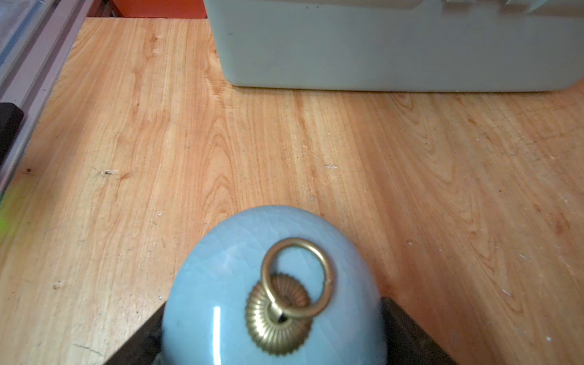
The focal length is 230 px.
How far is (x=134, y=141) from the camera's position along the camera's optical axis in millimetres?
206

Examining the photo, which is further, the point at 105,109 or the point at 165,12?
the point at 165,12

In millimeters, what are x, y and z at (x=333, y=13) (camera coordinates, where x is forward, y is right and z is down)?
(181, 32, -124)

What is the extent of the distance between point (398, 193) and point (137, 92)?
0.275 m

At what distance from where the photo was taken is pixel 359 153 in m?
0.228

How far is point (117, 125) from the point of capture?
21.2cm

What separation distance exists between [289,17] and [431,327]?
23.7cm

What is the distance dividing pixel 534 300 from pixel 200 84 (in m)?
0.341

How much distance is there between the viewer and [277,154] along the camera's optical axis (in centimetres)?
21.6

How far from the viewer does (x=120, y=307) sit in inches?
5.88

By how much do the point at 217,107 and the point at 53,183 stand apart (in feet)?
0.498

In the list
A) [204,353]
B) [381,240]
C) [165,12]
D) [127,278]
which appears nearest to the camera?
[204,353]

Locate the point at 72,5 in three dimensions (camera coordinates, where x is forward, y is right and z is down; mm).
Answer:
(287, -295, -221)

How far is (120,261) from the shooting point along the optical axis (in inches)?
6.34

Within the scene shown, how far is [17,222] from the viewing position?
16.4 centimetres

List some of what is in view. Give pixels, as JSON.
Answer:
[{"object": "small grey-blue canister", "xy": [226, 264]}]

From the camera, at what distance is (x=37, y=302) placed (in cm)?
14.5
